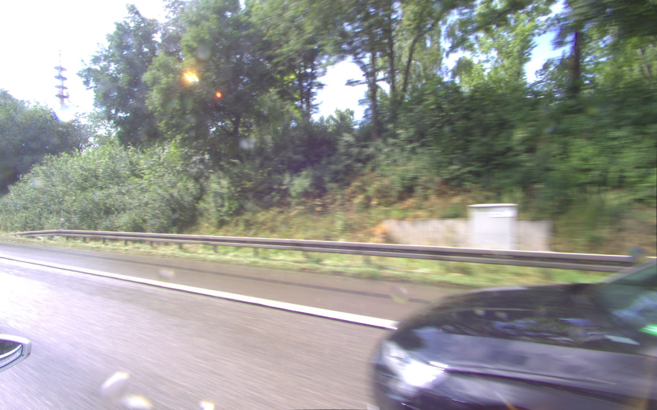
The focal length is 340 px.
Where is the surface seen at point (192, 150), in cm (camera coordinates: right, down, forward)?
(-916, -390, 2247)

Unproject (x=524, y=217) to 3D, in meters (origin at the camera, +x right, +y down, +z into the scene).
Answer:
(5.70, 0.18, 9.82)

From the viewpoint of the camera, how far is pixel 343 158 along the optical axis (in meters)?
15.7

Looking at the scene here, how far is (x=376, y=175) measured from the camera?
48.9 ft

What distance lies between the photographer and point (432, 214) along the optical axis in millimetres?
11601

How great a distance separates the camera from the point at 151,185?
18.2 meters

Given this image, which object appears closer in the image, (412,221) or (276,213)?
(412,221)

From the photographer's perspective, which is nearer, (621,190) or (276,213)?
(621,190)

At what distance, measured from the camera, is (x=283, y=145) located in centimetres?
1744

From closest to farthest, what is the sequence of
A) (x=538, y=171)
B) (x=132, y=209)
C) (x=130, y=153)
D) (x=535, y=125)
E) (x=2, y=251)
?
(x=538, y=171)
(x=535, y=125)
(x=2, y=251)
(x=132, y=209)
(x=130, y=153)

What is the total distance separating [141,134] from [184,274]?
75.7ft

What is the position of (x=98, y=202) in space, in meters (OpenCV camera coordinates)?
(-14.97, -0.57, 21.79)

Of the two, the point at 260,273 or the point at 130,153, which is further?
the point at 130,153

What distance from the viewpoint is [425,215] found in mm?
11605

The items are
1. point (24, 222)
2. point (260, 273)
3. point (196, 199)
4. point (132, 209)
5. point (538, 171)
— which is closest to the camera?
point (260, 273)

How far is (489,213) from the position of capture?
348 inches

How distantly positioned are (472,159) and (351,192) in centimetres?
503

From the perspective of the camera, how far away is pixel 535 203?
33.8ft

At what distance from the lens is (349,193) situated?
14.7 metres

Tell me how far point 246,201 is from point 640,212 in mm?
14599

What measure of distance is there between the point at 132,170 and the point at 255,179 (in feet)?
33.6

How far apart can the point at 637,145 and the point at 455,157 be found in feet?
16.6

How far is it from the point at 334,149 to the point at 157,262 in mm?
9934
